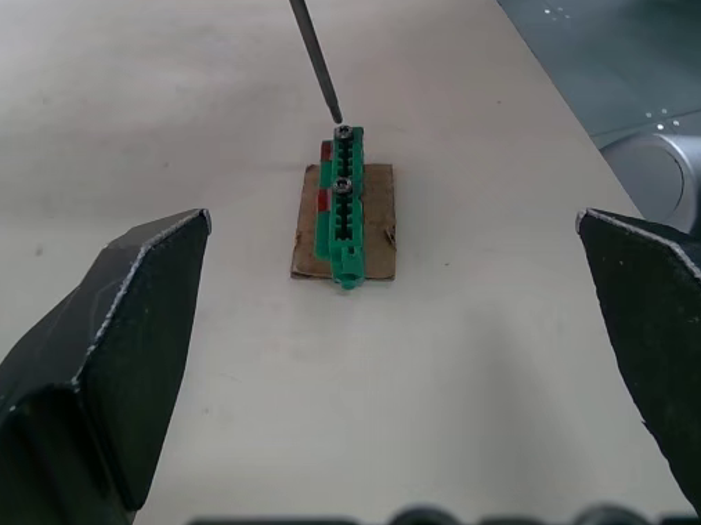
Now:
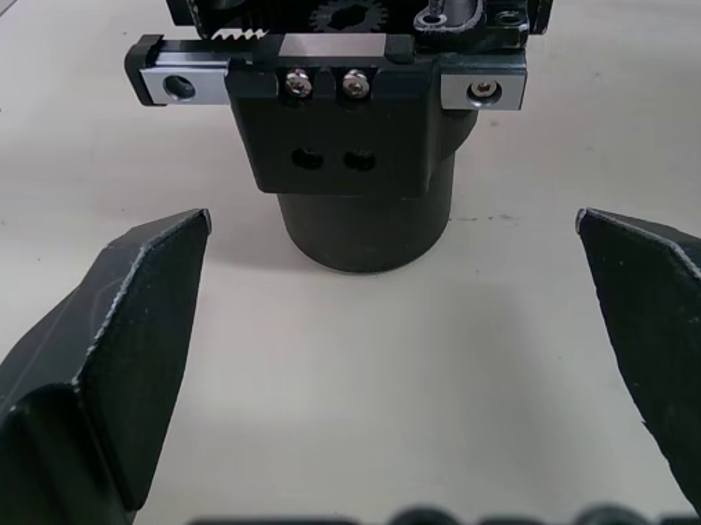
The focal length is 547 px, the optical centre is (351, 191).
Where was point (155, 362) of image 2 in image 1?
on the gripper
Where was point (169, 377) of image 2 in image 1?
on the gripper
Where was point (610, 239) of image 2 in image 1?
on the gripper
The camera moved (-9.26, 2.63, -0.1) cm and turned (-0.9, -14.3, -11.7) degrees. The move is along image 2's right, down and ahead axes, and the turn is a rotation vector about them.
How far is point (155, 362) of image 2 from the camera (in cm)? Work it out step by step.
Same point in image 1: it moves with the camera, so can't triangulate
Depth by eye ~ 7.4 cm
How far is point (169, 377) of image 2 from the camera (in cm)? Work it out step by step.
Same point in image 1: it moves with the camera, so can't triangulate
Depth by eye ~ 7.8 cm
